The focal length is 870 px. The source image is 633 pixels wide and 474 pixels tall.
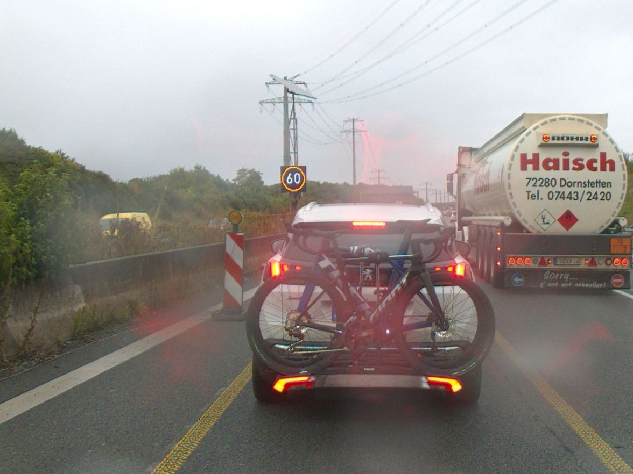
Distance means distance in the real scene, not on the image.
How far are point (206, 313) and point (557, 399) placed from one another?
22.7ft

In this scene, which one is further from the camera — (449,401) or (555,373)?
(555,373)

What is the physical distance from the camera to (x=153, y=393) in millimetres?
7511

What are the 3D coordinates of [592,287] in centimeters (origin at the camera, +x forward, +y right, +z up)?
(1570, 509, -90)

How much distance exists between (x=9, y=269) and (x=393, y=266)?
4.36 metres

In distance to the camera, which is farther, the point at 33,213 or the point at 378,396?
the point at 33,213

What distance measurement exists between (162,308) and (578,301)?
703cm

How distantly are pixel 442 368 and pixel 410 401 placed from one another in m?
0.29

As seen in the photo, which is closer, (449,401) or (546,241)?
(449,401)

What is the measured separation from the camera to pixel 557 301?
605 inches

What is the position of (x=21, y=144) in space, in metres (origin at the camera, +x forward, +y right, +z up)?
(79.32, -25.94, 7.85)

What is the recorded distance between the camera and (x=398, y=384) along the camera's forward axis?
5667 mm

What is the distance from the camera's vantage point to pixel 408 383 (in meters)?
5.61

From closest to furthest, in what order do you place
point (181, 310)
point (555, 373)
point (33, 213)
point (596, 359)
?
point (555, 373)
point (596, 359)
point (33, 213)
point (181, 310)

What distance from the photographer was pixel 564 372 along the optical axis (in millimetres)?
8284

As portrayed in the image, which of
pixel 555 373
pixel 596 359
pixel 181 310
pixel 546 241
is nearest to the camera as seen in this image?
pixel 555 373

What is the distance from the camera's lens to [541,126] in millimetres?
15895

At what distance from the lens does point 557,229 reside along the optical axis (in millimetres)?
15881

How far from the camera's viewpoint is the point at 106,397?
23.9 ft

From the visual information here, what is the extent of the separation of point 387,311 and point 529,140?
1107 centimetres

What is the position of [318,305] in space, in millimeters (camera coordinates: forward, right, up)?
(6154, 18, -459)

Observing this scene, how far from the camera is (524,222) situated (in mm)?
18313

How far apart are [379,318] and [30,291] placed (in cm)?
529
